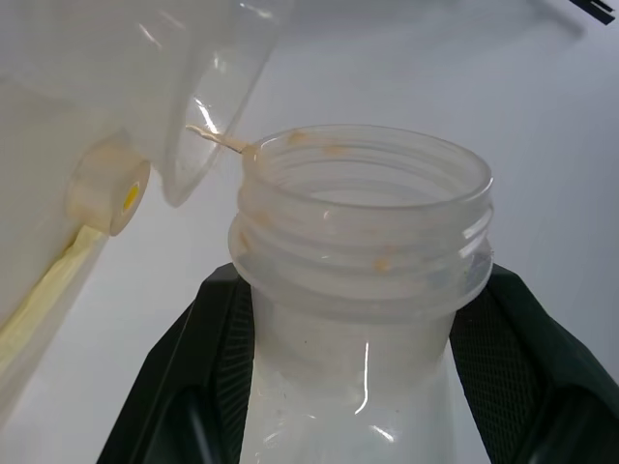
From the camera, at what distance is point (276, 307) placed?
72 mm

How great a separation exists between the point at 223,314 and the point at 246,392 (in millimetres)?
17

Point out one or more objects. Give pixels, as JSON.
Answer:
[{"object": "tilted flask", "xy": [363, 291]}]

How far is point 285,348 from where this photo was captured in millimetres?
81

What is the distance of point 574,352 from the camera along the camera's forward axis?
6.1 centimetres

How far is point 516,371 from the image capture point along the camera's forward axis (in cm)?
6.4

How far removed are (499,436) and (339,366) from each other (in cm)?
3.2

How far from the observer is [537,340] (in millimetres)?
63

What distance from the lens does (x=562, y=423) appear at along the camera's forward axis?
0.06 metres

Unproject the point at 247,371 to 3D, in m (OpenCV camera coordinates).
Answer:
(-0.011, 0.027, 0.073)

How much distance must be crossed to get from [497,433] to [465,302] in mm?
24

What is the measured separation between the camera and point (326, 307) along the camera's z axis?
69mm

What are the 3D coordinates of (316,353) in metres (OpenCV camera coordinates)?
(0.003, 0.025, 0.080)

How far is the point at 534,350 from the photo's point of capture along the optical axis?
0.202ft
